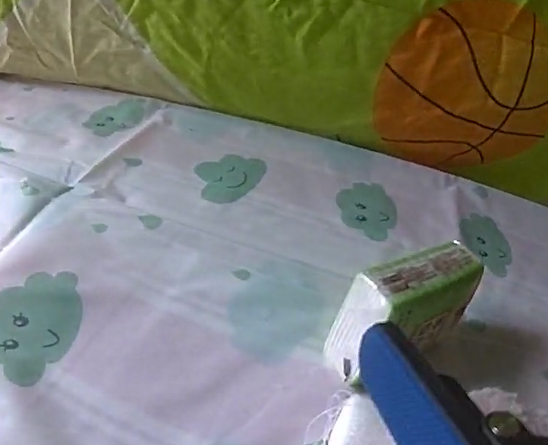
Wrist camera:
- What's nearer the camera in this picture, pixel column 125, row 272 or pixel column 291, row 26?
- Looking at pixel column 125, row 272 and pixel column 291, row 26, what sits nearer the lens is pixel column 125, row 272.
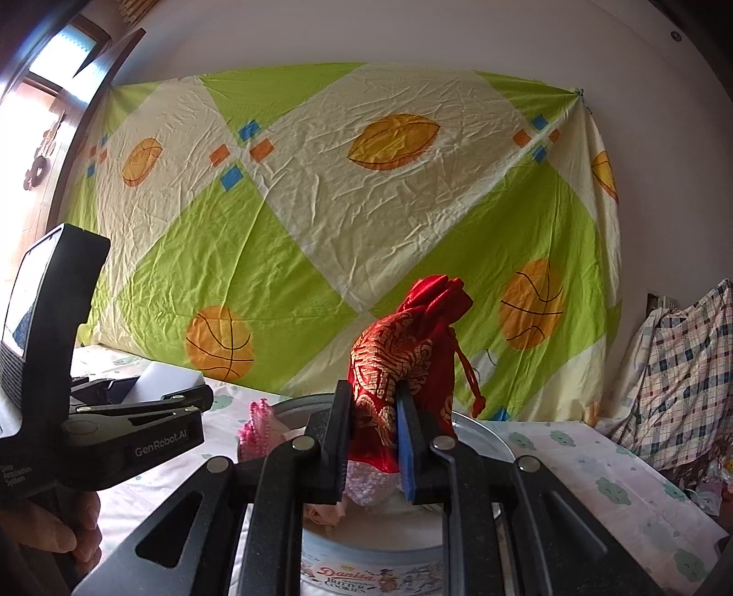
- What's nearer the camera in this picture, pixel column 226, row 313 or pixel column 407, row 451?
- Looking at pixel column 226, row 313 and pixel column 407, row 451, what sits nearer the lens is pixel column 407, row 451.
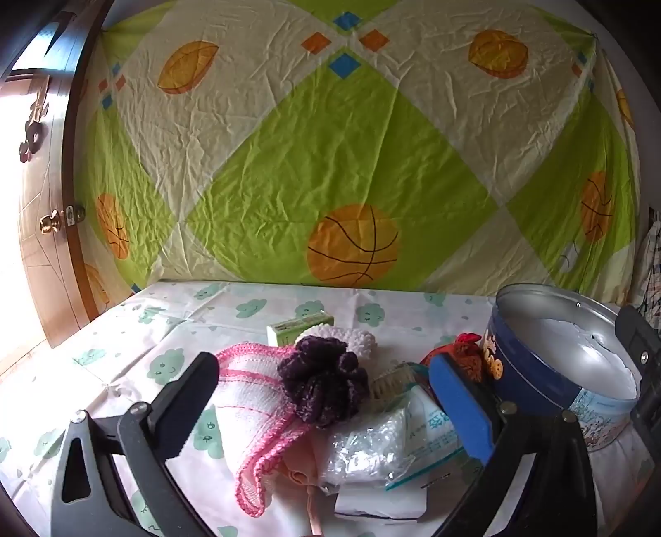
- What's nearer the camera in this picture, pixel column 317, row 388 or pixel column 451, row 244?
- Looking at pixel column 317, row 388 and pixel column 451, row 244, what sits nearer the lens is pixel column 317, row 388.
